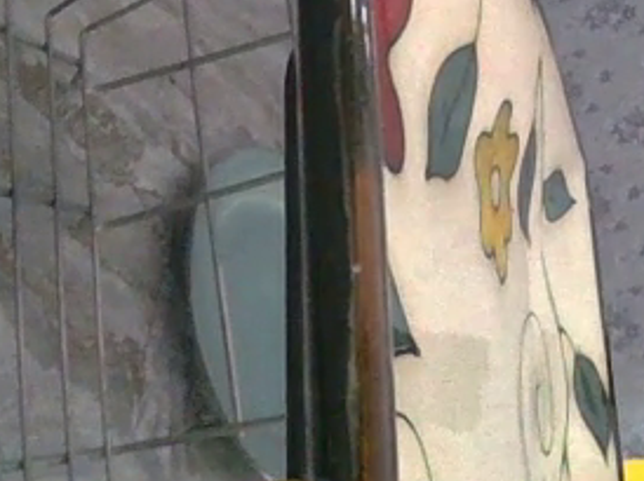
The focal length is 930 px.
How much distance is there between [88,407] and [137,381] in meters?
0.040

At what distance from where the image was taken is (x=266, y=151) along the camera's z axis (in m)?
0.623

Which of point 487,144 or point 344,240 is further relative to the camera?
point 487,144

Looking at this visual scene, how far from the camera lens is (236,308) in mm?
567

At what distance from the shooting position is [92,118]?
0.494 meters

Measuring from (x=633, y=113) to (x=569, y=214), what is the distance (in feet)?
2.227

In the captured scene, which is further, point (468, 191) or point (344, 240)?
point (468, 191)

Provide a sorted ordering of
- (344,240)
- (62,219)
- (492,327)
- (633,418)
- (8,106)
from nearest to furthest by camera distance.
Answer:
1. (344,240)
2. (492,327)
3. (8,106)
4. (62,219)
5. (633,418)

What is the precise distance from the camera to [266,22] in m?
0.713

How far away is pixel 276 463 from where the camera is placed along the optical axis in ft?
1.799

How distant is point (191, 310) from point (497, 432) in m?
0.371

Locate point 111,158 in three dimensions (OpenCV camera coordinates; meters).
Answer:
(-0.114, -0.045, 0.501)

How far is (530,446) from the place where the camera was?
0.534ft

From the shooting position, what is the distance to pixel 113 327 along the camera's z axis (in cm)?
47.1

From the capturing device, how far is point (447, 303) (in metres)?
0.127

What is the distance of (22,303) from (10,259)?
21 mm

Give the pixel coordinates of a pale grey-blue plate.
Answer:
[243, 310]

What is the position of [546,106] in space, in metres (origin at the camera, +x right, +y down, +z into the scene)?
(0.047, -0.028, 0.190)
